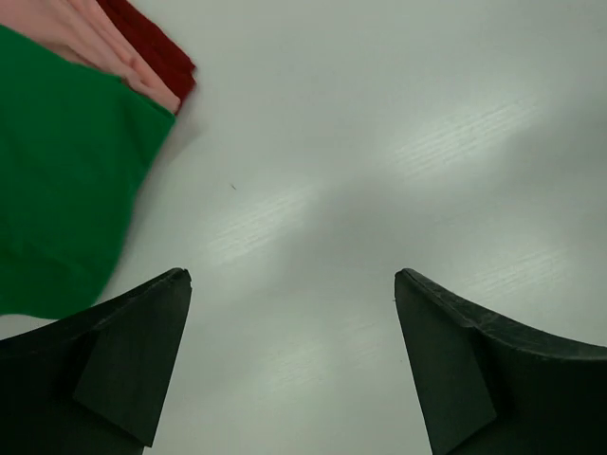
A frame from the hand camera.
Operator: How far is pixel (187, 401) to pixel (383, 308)? Measure in centimeters. Tell me briefly.
Robot: Approximately 20.9 cm.
Operator: Find out if pixel (155, 130) is farther than 60 cm from the camera
(yes/no)
Robot: No
Operator: Calculate the distance from pixel (155, 130) to pixel (203, 90). Measure in centimeters. Tell me briefly.
Robot: About 6.2 cm, straight-line.
Operator: What's the range from the camera to pixel (383, 308)? Measure in centimeters. Tell me briefly.
Robot: The depth is 34.7 cm.
Operator: How far from pixel (286, 357) is pixel (469, 119)? Measure in centimeters. Tell me briefly.
Robot: That's roughly 27.7 cm.
Operator: What's the camera's distance to pixel (469, 119)? Measure in centimeters. Tell me briefly.
Robot: About 33.5 cm.
